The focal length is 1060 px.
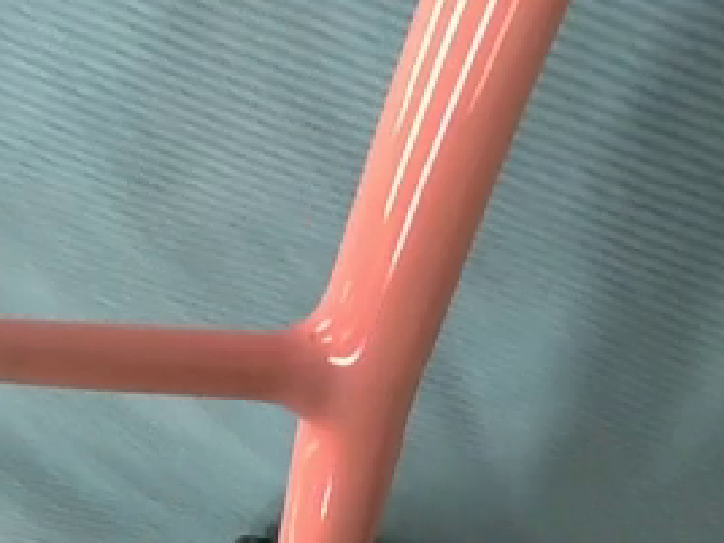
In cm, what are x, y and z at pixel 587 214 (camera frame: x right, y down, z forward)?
(2.5, -0.6, 12.0)

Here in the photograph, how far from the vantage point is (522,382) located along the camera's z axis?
0.13 meters

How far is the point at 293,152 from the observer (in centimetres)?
12.1

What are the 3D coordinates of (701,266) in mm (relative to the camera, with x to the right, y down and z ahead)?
(38, 0, 122)

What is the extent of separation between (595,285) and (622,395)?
15 mm

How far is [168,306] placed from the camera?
0.14 metres

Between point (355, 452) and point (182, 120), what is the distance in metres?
0.05

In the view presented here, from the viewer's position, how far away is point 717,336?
0.410ft

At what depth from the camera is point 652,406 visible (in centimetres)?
12.9

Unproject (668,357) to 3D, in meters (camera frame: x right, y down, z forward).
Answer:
(0.036, 0.010, 0.126)

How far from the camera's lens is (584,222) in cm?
12.0

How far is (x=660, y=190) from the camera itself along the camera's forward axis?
118 millimetres

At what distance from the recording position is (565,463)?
137mm

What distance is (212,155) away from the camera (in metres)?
0.12
